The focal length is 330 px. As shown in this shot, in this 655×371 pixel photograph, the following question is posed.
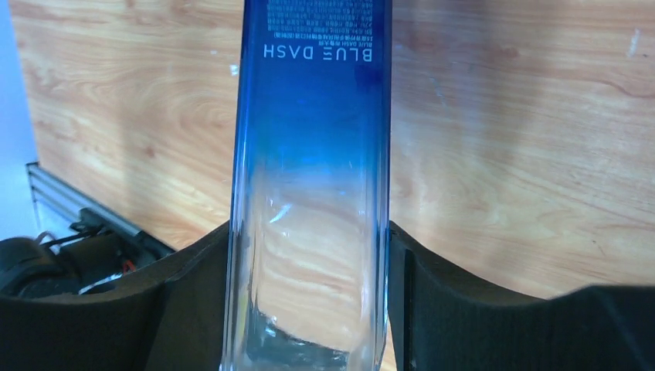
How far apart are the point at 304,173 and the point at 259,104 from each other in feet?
0.094

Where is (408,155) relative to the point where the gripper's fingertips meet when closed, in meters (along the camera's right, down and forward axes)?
(0.063, -0.038, 0.076)

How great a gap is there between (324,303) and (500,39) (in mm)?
169

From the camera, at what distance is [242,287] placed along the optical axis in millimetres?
114

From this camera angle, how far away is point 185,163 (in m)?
0.358

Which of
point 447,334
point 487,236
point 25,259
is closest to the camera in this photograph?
point 447,334

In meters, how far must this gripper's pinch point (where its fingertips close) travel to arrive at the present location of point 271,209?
0.038

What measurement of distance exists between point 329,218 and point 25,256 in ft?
1.441

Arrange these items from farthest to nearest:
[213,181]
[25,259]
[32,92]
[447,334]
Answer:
[32,92], [25,259], [213,181], [447,334]

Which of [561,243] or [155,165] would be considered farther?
[155,165]

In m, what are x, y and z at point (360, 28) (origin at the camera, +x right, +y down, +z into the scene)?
(0.013, -0.055, 0.116)

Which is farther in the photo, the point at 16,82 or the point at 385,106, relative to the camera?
the point at 16,82

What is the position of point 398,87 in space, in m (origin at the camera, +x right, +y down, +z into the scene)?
(0.049, -0.063, 0.217)

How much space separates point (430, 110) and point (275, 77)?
12.7 cm

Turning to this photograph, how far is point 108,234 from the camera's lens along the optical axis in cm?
46.6

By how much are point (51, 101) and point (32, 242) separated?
0.751ft

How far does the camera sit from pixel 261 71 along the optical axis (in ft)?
0.381

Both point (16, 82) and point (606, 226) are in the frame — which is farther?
point (16, 82)

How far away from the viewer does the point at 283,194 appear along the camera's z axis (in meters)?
0.115

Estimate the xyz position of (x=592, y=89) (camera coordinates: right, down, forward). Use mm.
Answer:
(135, -47, 165)

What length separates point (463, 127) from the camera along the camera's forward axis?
0.663 feet

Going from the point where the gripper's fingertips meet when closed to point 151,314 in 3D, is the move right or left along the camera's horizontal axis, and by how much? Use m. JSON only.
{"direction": "left", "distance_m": 0.030}

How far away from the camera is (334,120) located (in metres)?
0.115

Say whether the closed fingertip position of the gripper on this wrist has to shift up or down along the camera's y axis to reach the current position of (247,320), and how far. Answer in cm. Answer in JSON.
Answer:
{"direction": "down", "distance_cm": 2.7}

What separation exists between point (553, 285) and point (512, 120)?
0.102 metres

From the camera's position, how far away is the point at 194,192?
0.362 meters

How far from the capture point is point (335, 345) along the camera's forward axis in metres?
0.112
